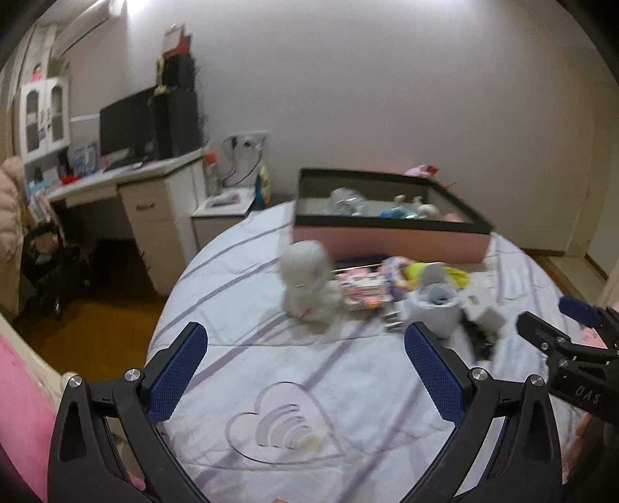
1. Checking: how far is the surface at (194,149) from the surface at (330,146)? Round it.
0.78 metres.
2. With the surface at (191,392) as zero, what's the depth of the surface at (238,357)? Round it.
0.03 metres.
3. What depth would a depth sensor at the camera report for the surface at (194,149)? Round it.
1.14 metres.
